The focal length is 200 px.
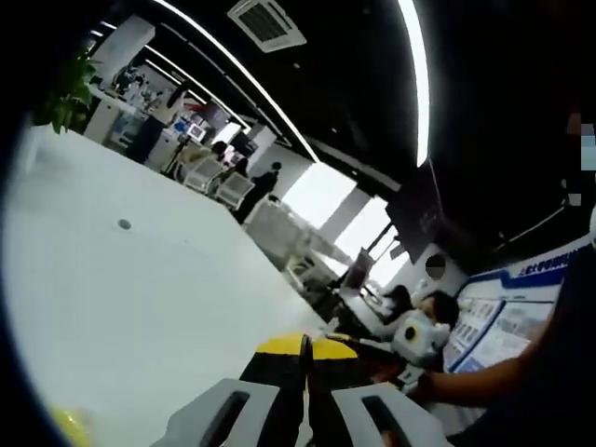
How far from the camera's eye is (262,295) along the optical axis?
2.040 ft

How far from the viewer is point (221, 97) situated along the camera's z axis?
4.798 m

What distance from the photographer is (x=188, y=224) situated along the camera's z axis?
62.4 cm

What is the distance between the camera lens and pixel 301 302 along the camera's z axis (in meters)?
0.797

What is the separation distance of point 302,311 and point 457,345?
2514 mm

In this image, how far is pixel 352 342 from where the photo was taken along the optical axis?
298 millimetres

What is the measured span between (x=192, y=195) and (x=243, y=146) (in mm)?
2781

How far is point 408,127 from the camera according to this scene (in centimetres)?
217.6

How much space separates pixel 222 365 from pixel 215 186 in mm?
3085

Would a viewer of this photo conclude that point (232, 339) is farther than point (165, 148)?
No

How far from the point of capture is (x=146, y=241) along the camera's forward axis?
0.372 m

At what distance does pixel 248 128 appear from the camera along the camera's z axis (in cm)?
556.1

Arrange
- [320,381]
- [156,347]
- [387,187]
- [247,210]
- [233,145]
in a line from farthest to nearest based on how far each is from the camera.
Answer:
1. [387,187]
2. [247,210]
3. [233,145]
4. [156,347]
5. [320,381]

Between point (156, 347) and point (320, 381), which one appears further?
point (156, 347)

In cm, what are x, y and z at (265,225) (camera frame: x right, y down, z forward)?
(-33.4, -13.8, 153.6)

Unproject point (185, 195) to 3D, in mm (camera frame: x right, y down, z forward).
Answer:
(-610, -241, 826)

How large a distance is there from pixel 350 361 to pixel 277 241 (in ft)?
5.040

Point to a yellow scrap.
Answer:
(70, 424)
